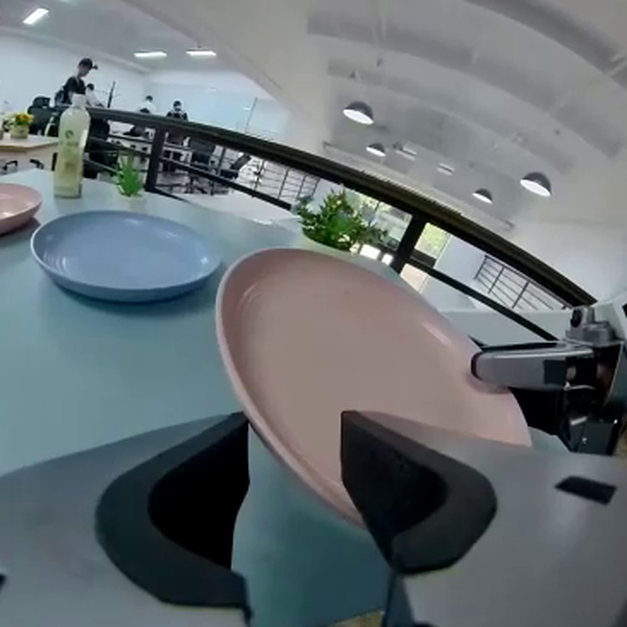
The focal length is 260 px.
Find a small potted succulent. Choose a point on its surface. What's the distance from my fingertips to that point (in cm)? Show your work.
Where the fingertips would meet: pixel (307, 404), depth ≈ 11.0 cm
Small potted succulent: pixel (343, 226), depth ≈ 44.0 cm
Ahead = object depth - fingertip depth = 44.0 - 11.0 = 33.0 cm
Right of the fingertips ≈ 8.7 cm
Down from the fingertips ≈ -15.7 cm
Total distance = √(ahead² + right² + down²) = √(33.0² + 8.7² + (-15.7)²) = 37.6 cm
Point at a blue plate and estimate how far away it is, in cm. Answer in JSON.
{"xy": [100, 254], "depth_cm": 30.6}
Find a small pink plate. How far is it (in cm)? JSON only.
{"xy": [321, 336], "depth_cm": 16.1}
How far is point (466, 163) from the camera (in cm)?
501.6
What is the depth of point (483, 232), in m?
0.800
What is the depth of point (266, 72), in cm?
352.5
